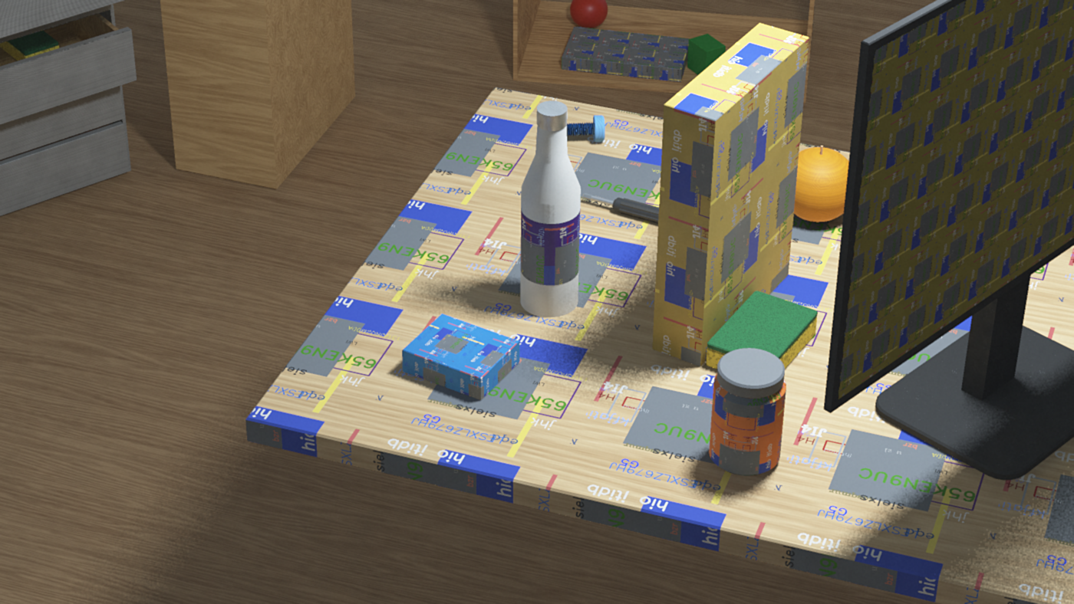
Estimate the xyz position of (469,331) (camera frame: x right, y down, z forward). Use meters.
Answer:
(-0.068, 0.030, 2.288)

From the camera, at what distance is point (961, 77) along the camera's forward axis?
1912 millimetres

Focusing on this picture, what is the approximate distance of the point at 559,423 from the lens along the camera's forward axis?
2.21 m

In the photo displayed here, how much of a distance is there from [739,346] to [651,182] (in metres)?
0.36

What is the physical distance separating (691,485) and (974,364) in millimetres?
312

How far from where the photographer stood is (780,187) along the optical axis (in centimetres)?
232.4

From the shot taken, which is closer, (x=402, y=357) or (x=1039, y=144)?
(x=1039, y=144)

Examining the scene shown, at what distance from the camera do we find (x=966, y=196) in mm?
2007

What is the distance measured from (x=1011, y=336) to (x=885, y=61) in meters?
0.50

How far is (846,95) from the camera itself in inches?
164.29

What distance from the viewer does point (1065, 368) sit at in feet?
7.47

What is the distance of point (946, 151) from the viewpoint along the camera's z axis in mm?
1946

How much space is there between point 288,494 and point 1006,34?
157.2cm

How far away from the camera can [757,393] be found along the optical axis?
2.09m

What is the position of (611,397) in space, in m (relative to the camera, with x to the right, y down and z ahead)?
(0.073, 0.094, 2.246)

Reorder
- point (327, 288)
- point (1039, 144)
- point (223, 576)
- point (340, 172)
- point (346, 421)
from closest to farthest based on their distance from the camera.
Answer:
point (1039, 144) < point (346, 421) < point (223, 576) < point (327, 288) < point (340, 172)
